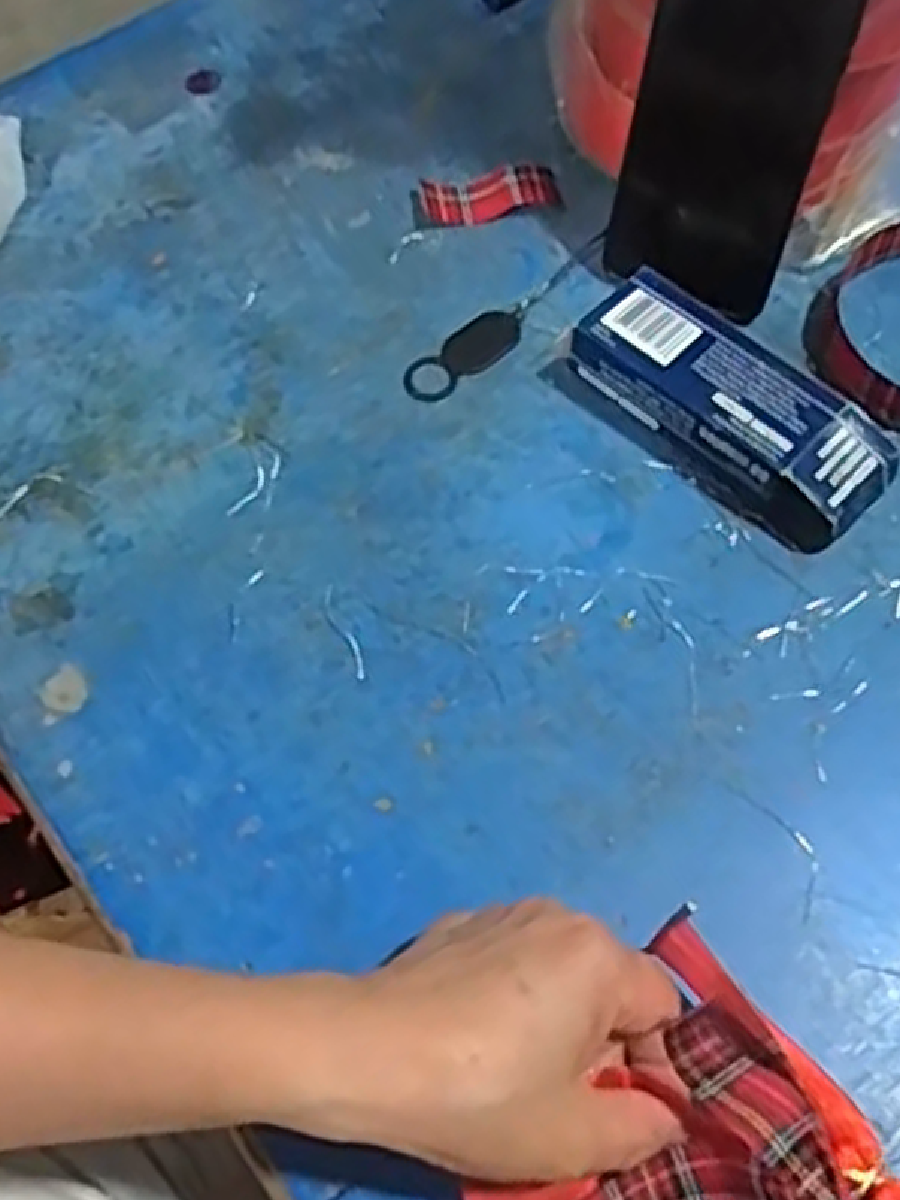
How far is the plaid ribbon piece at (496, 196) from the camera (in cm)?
57.3
